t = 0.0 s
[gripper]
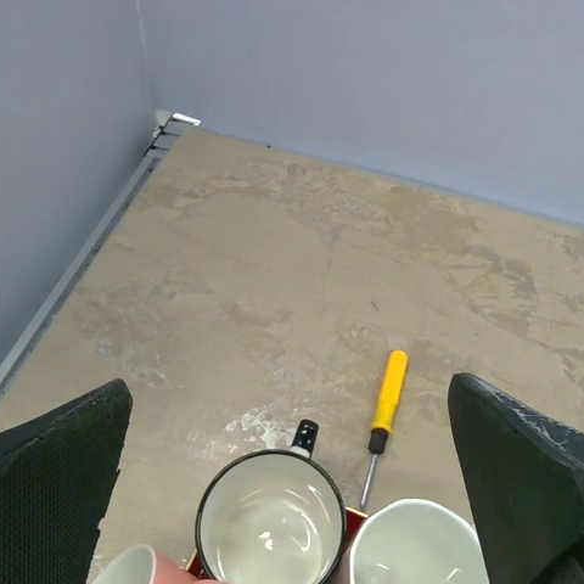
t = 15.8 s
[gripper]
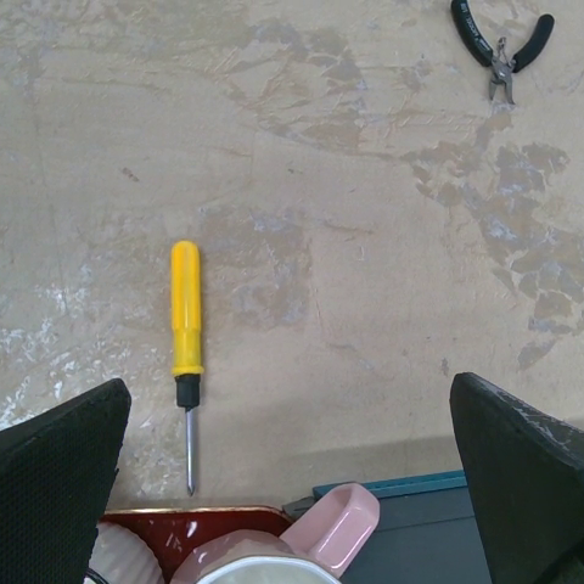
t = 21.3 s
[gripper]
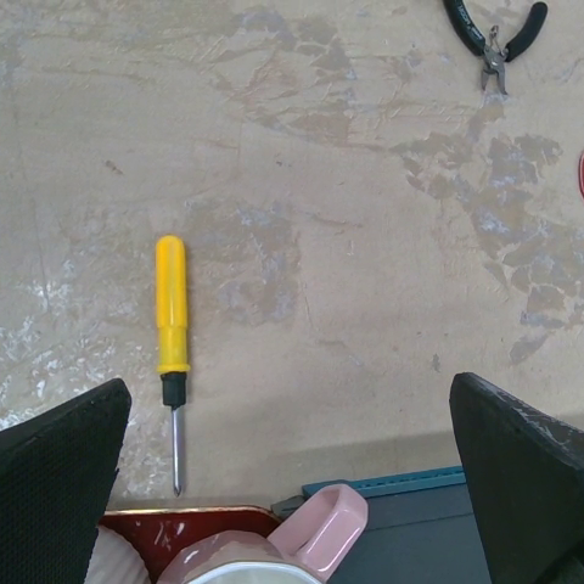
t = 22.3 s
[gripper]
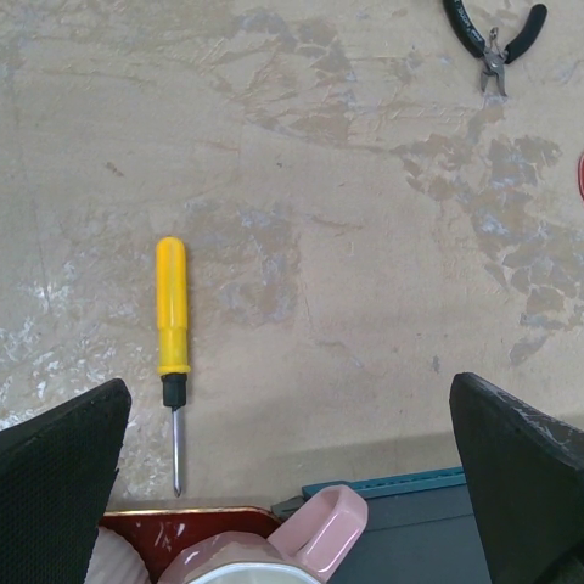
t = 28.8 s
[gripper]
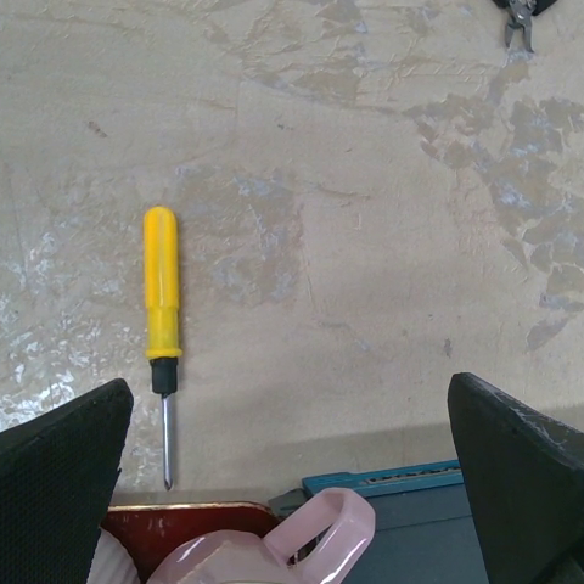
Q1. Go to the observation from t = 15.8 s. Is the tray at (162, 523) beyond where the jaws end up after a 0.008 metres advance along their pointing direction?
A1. yes

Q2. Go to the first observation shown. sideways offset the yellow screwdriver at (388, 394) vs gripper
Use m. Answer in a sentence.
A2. The off-center distance of the yellow screwdriver at (388, 394) from the gripper centerline is 0.067 metres to the right.

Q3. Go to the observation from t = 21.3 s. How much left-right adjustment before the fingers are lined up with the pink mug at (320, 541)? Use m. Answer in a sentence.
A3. The side offset from the fingertips to the pink mug at (320, 541) works out to 0.008 metres to the right.

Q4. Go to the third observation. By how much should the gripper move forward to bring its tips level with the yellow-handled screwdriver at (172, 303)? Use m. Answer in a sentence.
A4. The gripper's remaining advance to be level with the yellow-handled screwdriver at (172, 303) is 0.119 metres.

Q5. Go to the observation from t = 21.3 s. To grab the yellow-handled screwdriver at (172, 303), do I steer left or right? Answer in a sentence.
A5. The lateral correction needed for the yellow-handled screwdriver at (172, 303) is to the left.

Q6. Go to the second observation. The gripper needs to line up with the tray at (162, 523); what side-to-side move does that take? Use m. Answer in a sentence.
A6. Laterally, the tray at (162, 523) lies away from the gripper tips by 0.079 metres to the left.

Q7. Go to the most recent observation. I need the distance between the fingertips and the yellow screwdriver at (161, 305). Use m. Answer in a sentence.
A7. The yellow screwdriver at (161, 305) sits 0.147 metres from the gripper's fingertips.

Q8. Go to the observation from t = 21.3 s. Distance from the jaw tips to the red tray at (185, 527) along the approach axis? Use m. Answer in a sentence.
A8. For the fingertips to be even with the red tray at (185, 527), the arm must advance 0.016 metres.

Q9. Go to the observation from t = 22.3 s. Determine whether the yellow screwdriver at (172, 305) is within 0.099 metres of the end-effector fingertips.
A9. no

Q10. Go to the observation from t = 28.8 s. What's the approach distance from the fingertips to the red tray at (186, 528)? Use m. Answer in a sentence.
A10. In the gripper's forward direction, the gap from the tips to the red tray at (186, 528) measures 0.008 metres.

